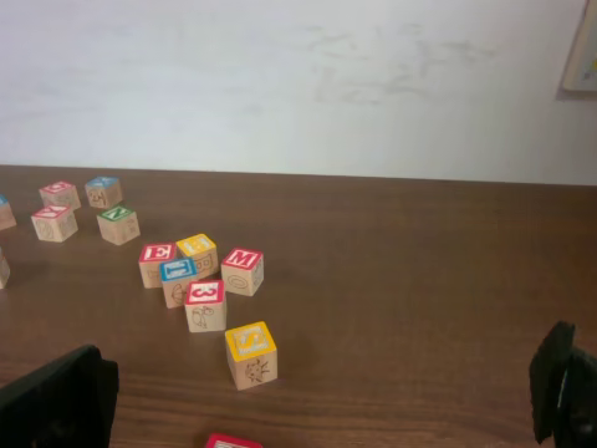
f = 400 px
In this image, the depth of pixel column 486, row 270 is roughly 42 centimeters.
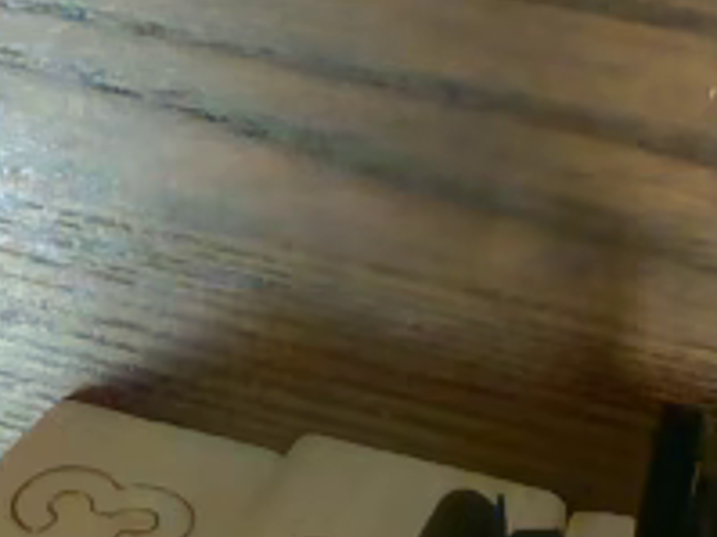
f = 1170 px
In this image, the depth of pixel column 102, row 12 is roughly 11 centimeters.
